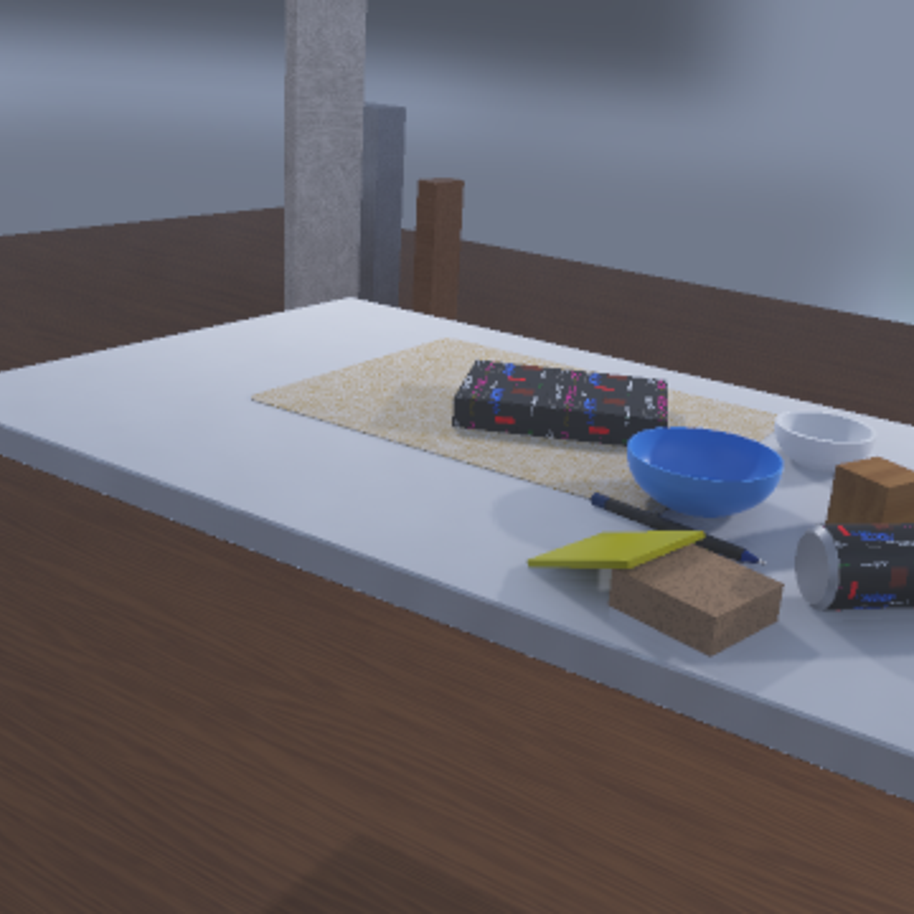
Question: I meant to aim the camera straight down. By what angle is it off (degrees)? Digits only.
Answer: 70

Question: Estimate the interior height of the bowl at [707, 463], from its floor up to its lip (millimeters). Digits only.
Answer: 33

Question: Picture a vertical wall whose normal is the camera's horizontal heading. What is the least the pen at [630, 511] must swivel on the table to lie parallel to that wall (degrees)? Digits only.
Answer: 44

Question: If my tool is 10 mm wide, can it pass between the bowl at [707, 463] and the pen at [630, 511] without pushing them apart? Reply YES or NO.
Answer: YES

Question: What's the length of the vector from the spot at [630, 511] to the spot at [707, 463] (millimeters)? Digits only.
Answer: 113

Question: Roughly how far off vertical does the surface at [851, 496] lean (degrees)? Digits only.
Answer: 0

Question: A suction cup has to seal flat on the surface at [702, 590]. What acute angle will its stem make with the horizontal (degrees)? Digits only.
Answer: 90

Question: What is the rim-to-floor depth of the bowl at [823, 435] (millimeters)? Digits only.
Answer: 25

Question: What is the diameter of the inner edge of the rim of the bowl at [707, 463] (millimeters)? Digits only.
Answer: 113

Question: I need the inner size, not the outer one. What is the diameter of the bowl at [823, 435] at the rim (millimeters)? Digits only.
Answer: 78

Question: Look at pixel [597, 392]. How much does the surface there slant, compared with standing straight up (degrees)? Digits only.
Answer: 90

